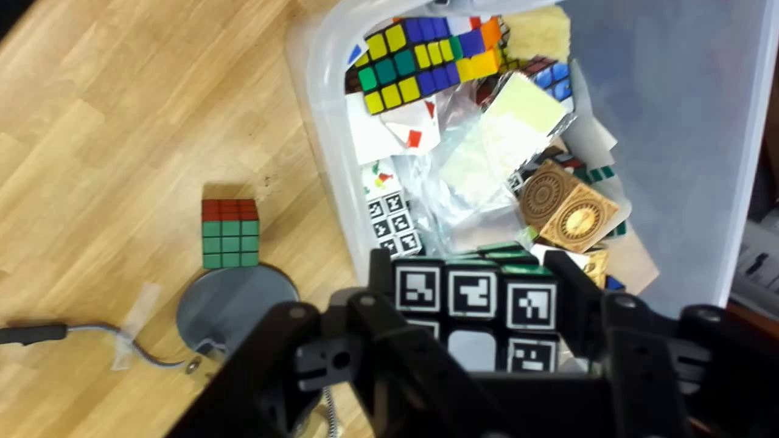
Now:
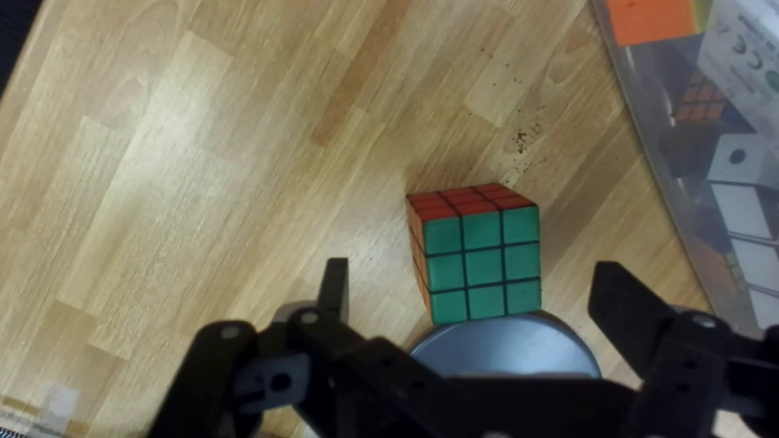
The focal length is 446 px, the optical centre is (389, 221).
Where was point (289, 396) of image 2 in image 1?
on the gripper
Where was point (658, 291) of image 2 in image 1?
[334, 260]
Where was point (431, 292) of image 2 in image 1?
[203, 253]
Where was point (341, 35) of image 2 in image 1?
[172, 116]
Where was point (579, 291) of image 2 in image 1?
[294, 256]
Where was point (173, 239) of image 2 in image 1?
[53, 206]
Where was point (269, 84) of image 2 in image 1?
[126, 133]
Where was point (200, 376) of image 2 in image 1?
on the gripper
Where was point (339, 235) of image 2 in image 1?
[160, 215]
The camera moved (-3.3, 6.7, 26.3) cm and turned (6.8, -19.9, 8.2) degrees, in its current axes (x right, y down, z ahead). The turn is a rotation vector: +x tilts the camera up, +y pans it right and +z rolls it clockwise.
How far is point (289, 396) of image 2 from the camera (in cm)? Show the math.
Same point in image 1: it moves with the camera, so can't triangulate
Depth ≈ 11.5 cm
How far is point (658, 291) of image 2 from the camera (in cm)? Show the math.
Same point in image 1: (334, 260)
Lens distortion: small
With the camera's turn undone = (334, 260) rotated by (-6.8, 19.9, -8.2) degrees = (501, 312)
Parallax in x = 501 - 658 = -157 px
Pixels from centre = 501 - 389 = 112 px
Depth = (focal length * move right - pixels from centre * move ahead) / parallax = (446 * (-3.3) - 112 * 26.3) / (-157) = (-1471.8 - 2945.6) / (-157) = -4417.4 / (-157) = 28.1 cm
